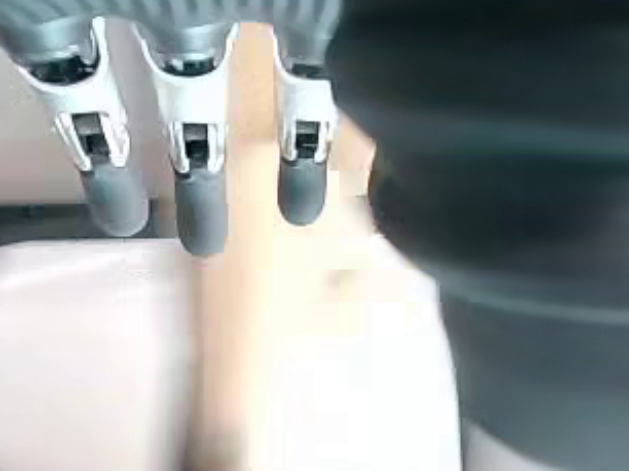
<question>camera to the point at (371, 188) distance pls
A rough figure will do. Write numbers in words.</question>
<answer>eight centimetres</answer>
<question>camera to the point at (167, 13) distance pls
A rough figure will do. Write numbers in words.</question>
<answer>eight centimetres</answer>
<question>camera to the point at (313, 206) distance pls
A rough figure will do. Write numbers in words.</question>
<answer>sixteen centimetres</answer>
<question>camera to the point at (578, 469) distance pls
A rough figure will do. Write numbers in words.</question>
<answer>eight centimetres</answer>
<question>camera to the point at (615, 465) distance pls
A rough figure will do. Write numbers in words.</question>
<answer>seven centimetres</answer>
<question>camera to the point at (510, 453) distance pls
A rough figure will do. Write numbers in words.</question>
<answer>eight centimetres</answer>
